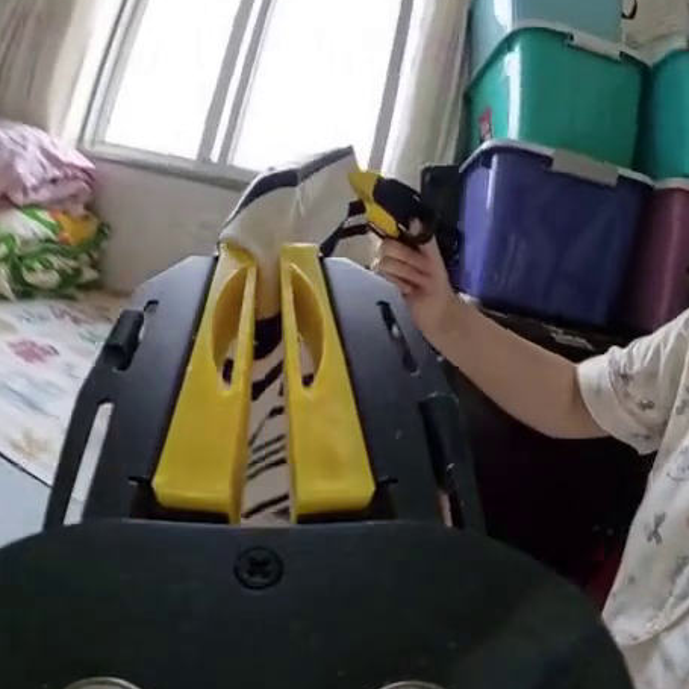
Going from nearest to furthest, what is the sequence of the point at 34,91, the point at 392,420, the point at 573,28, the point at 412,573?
the point at 412,573 → the point at 392,420 → the point at 573,28 → the point at 34,91

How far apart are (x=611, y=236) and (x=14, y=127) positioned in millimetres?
2331

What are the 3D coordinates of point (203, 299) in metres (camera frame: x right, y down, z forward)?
(-0.033, -0.010, 0.097)

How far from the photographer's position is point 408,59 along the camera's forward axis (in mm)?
1736

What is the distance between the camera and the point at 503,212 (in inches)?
40.11

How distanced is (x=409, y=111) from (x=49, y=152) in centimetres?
148.2

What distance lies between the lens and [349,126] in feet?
6.155

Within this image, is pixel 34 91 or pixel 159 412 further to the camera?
pixel 34 91

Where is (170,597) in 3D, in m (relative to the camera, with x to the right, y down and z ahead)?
(-0.021, 0.035, 0.049)

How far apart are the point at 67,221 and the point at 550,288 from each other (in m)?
1.799

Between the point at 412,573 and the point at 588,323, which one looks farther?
the point at 588,323

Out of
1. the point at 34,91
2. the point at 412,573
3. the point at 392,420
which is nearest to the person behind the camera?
the point at 412,573

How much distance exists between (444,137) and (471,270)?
0.604 meters

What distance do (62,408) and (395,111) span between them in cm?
182.7

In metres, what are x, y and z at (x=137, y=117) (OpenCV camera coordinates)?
(-1.145, -1.232, 1.932)

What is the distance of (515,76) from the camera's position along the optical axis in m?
0.988

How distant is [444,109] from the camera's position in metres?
1.394

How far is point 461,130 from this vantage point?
1410mm

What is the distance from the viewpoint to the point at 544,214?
99.4 cm

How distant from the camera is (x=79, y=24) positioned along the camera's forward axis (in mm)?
1471

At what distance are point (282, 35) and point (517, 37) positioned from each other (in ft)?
4.524

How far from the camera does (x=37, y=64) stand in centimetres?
148.7

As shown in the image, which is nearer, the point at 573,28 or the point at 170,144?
the point at 573,28
